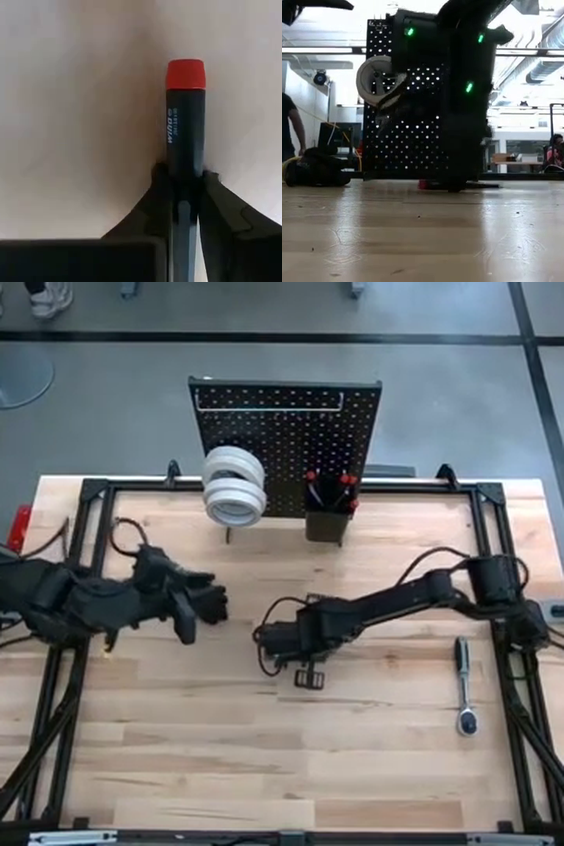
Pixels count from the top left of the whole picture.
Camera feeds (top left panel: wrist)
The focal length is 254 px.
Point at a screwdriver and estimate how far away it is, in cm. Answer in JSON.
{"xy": [185, 118], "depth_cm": 8.4}
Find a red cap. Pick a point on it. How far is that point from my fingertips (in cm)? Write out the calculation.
Where the fingertips would meet: at (184, 184), depth ~ 10.9 cm
Red cap: at (185, 74), depth ~ 8.2 cm
Forward = object depth - fingertip depth = 8.2 - 10.9 = -2.7 cm
Right of the fingertips ~ -0.3 cm
Down from the fingertips ~ -4.0 cm
Straight-line distance = sqrt(forward**2 + right**2 + down**2) = sqrt((-2.7)**2 + (-0.3)**2 + (-4.0)**2) = 4.8 cm
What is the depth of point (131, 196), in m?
0.100
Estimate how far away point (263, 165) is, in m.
0.108
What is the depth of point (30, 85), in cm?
8.4
